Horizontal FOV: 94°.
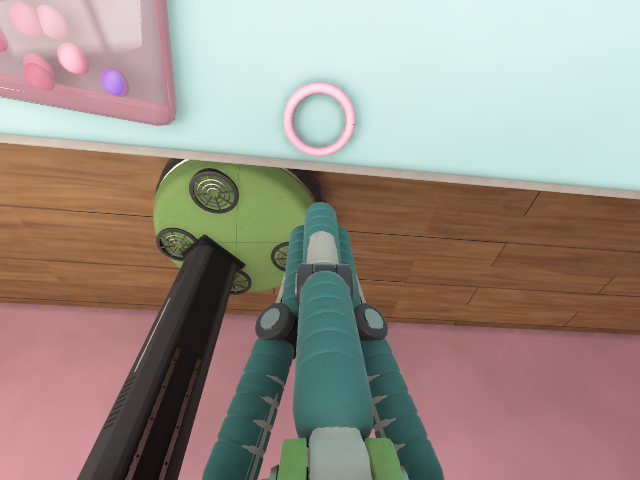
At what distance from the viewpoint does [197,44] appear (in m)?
0.209

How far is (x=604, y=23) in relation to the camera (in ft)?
0.674

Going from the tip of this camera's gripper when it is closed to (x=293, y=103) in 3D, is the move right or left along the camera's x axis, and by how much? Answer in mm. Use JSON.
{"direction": "left", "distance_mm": 20}

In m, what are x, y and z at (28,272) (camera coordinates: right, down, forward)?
(-1.326, 0.148, 1.367)

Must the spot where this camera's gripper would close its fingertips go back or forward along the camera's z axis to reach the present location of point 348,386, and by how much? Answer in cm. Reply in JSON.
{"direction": "back", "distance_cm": 8.3}

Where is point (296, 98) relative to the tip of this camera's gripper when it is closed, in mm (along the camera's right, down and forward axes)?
(-18, -107, 94)

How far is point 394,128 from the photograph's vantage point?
248 mm

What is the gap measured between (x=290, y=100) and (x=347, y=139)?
2.12 inches

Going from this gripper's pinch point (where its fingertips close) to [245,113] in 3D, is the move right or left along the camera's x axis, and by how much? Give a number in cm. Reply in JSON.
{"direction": "left", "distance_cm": 5.9}

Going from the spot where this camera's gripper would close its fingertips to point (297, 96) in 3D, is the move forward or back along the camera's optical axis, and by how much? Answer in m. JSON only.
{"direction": "forward", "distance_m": 0.093}

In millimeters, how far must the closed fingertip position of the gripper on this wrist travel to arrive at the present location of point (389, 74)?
163

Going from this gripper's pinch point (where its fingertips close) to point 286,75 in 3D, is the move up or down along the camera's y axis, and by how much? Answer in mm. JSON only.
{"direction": "up", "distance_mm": 123}

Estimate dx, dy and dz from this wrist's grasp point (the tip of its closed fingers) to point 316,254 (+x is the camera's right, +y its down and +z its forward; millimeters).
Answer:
(-1, 4, -33)

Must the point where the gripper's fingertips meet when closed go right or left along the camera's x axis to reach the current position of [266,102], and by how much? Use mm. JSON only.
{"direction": "left", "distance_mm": 42}

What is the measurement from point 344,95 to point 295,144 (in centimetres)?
5.4

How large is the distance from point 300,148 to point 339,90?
54 millimetres

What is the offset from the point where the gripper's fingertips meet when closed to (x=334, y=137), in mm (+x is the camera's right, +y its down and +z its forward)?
(12, -87, 121)

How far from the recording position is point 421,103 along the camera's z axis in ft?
0.775

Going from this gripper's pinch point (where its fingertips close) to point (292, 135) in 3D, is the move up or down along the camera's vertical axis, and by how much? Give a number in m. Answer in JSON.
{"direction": "up", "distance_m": 0.086}

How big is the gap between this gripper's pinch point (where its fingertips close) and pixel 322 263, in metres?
0.038
